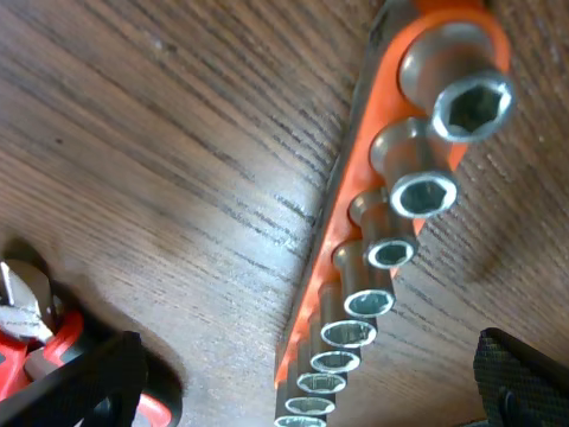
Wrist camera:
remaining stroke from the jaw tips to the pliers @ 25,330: 0.6 cm
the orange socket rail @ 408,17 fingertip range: 7.7 cm
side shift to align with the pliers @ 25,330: Left: 7.5 cm
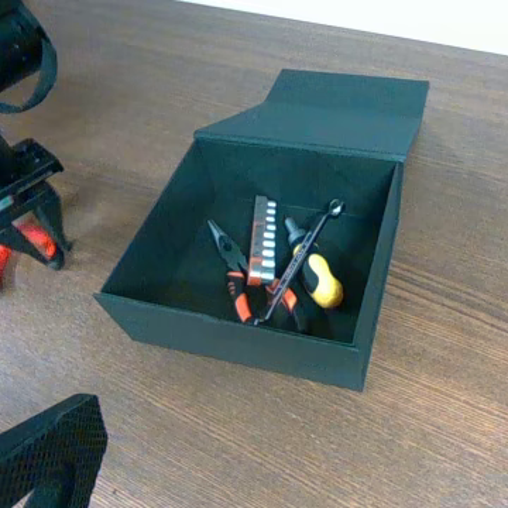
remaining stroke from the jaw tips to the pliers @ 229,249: 32.9 cm
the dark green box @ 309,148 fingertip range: 34.2 cm
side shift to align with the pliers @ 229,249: Left: 9.2 cm
